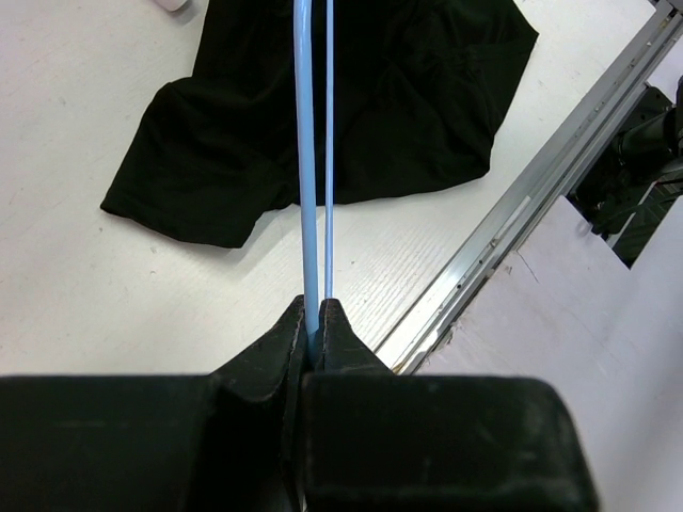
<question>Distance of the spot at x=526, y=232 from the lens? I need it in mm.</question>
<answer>The camera is 441mm from the spot at x=526, y=232.</answer>
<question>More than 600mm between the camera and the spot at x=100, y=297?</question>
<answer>nope</answer>
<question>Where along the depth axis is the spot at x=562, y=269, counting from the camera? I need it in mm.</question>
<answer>The depth is 445mm.</answer>
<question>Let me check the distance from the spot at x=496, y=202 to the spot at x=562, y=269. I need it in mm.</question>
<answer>Estimated: 102mm.</answer>
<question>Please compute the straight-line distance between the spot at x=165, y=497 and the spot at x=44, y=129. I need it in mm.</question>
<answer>I'd say 413mm.</answer>
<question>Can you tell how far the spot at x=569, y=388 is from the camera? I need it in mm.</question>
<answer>I'd estimate 426mm.</answer>
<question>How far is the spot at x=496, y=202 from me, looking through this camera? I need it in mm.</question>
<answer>The spot at x=496, y=202 sits about 440mm away.</answer>
